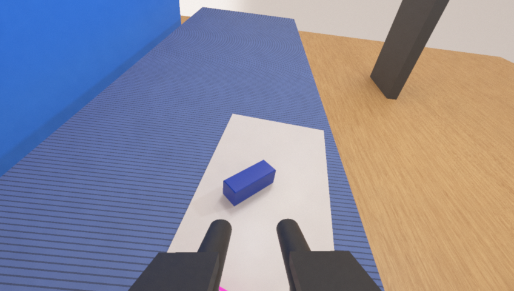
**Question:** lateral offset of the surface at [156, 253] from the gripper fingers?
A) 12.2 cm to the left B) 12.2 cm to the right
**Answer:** A

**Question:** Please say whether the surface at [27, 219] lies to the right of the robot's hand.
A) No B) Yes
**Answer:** A

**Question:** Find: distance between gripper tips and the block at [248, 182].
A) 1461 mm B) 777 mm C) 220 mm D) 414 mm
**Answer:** C

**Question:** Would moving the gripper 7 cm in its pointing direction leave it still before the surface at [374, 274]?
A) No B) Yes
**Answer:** B

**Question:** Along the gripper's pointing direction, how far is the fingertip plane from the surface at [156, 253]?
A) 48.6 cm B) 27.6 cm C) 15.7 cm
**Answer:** C

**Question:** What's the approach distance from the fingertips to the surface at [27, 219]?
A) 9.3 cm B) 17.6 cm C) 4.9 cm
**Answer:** B

